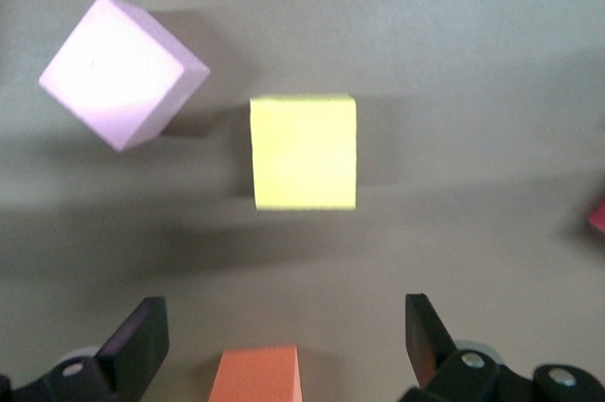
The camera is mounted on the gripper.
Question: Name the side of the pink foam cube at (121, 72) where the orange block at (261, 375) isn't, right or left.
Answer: Left

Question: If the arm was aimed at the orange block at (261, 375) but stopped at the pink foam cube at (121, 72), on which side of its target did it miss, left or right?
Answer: Left

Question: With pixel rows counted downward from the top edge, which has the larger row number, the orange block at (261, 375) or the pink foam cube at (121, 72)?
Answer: The orange block

